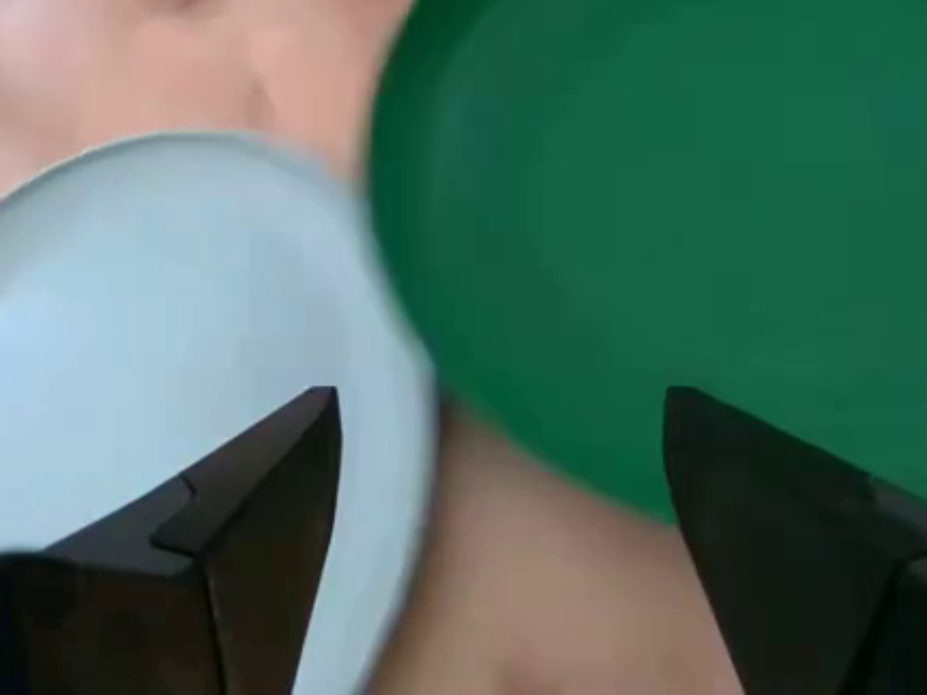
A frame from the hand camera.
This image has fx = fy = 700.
(1) Which vertical edge of the picture, right or left, is furthest from the dark green plate located at (762, 179)?
Solution: Left.
(2) To put the light blue plate located at (97, 372) at the image centre by turning the camera, should the camera turn right or left?
Solution: Left.
